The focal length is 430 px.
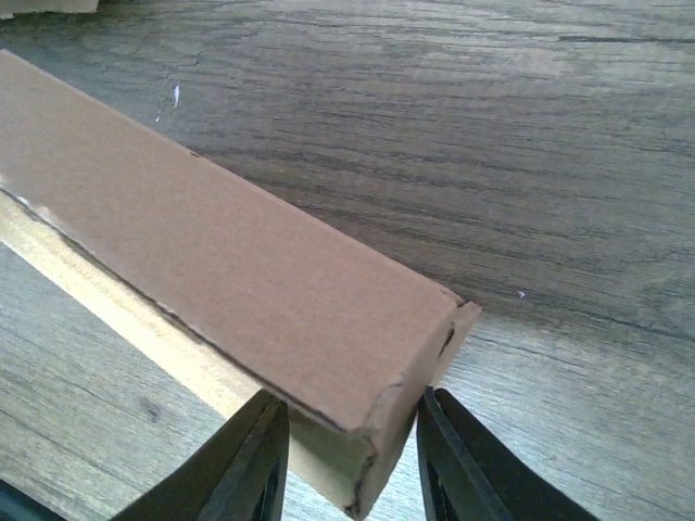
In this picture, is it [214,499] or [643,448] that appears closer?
[214,499]

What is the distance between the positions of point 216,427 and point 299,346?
0.162m

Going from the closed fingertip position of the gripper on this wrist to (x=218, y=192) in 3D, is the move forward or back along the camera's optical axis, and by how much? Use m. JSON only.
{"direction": "forward", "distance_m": 0.017}

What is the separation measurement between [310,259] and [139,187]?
0.168ft

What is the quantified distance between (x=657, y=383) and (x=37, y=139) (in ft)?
0.718

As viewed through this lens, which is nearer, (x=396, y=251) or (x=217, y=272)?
(x=217, y=272)

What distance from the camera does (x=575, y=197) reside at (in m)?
0.162

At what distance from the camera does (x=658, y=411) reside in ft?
0.497

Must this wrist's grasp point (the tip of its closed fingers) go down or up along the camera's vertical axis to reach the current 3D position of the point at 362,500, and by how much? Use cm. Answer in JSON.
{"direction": "down", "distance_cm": 1.7}

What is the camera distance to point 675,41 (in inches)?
5.98

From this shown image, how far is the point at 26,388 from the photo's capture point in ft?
0.887

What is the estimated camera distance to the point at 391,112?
18.9cm

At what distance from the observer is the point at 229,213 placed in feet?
0.354

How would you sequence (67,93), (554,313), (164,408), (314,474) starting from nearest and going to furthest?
(314,474) → (67,93) → (554,313) → (164,408)

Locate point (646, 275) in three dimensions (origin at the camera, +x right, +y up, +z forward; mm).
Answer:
(110, -5, 154)

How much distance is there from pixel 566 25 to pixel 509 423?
0.159 m

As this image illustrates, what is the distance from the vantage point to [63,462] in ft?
0.846

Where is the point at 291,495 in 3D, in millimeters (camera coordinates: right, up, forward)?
(-26, -113, 203)

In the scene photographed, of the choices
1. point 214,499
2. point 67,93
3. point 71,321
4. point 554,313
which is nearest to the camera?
point 214,499

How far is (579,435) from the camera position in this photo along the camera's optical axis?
160 mm

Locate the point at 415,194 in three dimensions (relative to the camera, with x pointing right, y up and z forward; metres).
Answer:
(0.030, 0.029, 0.184)

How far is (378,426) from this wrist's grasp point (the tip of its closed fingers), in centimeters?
1.9

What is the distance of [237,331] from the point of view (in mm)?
86

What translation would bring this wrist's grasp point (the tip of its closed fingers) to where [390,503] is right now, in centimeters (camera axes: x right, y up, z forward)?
(1.8, -7.3, 9.1)

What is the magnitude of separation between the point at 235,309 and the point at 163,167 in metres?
0.053

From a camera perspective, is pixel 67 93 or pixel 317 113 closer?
pixel 67 93

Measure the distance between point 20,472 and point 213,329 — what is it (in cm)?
28.8
